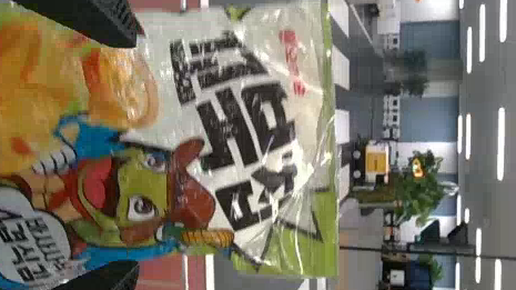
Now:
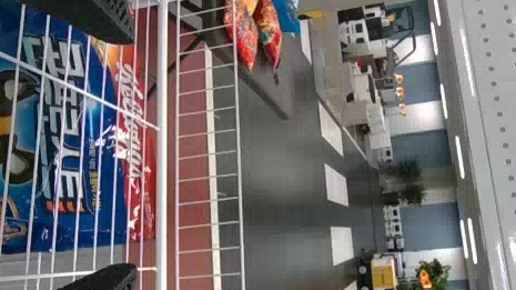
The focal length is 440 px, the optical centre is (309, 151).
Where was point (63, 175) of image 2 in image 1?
out of view
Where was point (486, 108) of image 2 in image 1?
out of view
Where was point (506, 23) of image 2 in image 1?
out of view
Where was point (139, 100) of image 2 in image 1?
out of view
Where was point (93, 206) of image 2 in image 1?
out of view
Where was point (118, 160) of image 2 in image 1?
out of view
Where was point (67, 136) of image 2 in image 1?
out of view
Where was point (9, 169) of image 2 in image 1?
out of view
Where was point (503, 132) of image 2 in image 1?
out of view
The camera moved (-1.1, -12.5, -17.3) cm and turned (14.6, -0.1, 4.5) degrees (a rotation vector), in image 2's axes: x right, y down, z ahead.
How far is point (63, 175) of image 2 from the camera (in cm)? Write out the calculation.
Match in image 1: out of view, so can't triangulate
Depth by eye ~ 43.0 cm
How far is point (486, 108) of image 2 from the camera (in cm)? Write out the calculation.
Match in image 1: out of view, so can't triangulate
Depth by eye ~ 43.3 cm
